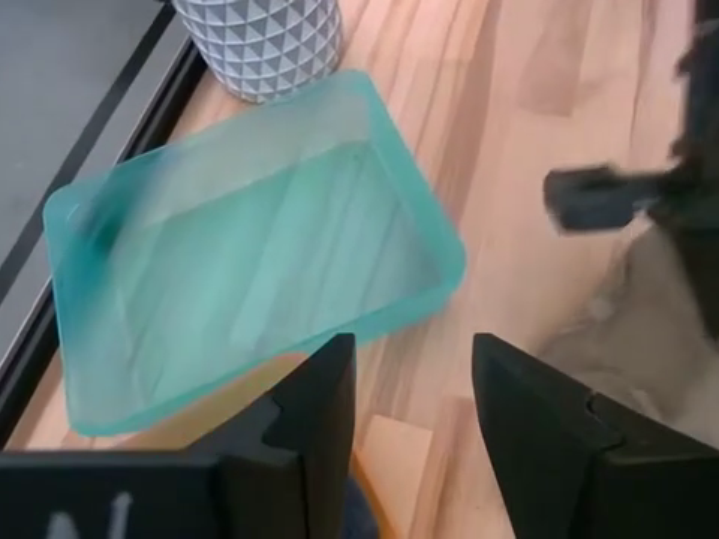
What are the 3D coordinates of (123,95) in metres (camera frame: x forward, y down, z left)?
(1.749, -0.623, 0.841)

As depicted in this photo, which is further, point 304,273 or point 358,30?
point 358,30

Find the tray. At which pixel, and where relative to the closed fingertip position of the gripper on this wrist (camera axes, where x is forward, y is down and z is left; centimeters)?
(249,270), offset (26.8, -2.0, 9.8)

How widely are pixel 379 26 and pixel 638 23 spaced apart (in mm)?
230

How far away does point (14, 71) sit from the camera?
1.899 meters

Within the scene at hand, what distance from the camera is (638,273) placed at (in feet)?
1.076

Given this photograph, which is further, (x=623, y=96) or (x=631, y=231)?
(x=623, y=96)

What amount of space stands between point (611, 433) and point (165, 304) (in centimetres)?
36.4

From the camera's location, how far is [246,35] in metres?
0.370

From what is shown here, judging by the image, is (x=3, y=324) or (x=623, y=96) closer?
(x=623, y=96)

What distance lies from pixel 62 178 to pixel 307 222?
5.199 feet

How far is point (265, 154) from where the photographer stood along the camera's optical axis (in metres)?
0.409

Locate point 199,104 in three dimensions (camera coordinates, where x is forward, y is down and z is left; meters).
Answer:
(0.454, -0.154, 0.148)

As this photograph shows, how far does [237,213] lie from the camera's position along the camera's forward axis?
40.0 cm

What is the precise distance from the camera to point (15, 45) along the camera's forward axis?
6.440 ft

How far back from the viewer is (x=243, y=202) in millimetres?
403

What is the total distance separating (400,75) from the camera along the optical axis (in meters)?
0.433

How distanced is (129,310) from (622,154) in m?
0.400
